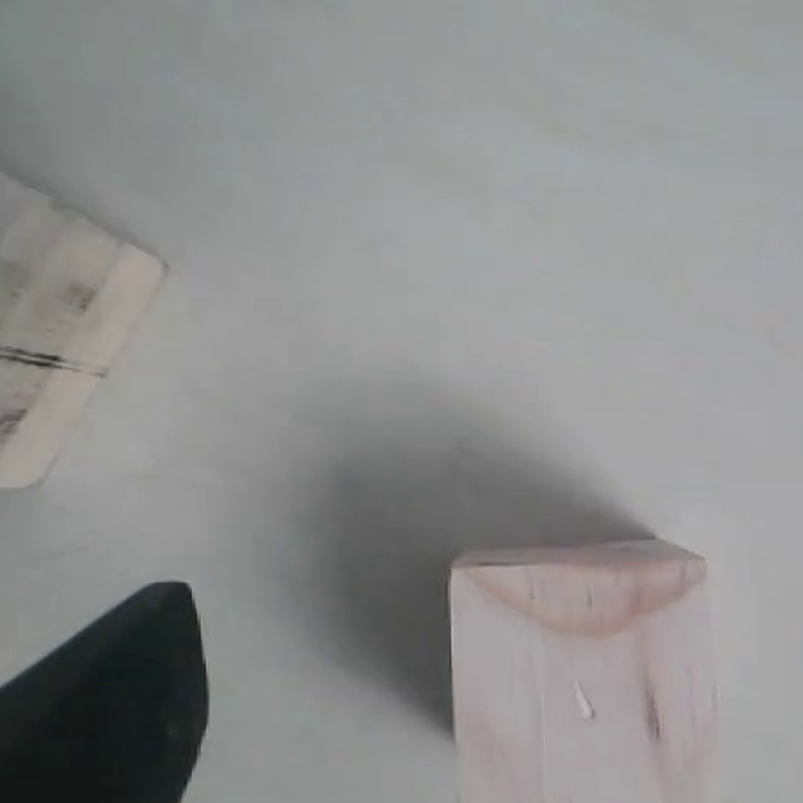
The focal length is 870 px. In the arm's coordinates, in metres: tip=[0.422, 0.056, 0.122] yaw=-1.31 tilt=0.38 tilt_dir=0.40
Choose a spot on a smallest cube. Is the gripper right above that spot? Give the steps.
Smallest cube: pixel (585, 683)
Spot straight below the gripper: (514, 510)
Error right in the picture ≈ 0.017 m
Error up in the picture ≈ -0.032 m
Picture right, in the arm's axes = (cos(yaw), sin(yaw)) = (cos(-1.31), sin(-1.31)) = (0.258, -0.966)
Picture up, in the arm's axes = (-sin(yaw), cos(yaw)) = (0.966, 0.258)
Move = error right × picture right + error up × picture up = 0.017 × (0.258, -0.966) + (-0.032) × (0.966, 0.258) = (-0.027, -0.025) m
Target = tip + move = (0.422, 0.056) + (-0.027, -0.025) = (0.395, 0.031) m
Distance to move = √((-0.027)² + (-0.025)²) = 0.037 m
Lined up (within 0.02 m)? 0.037 ≥ 0.02, so no
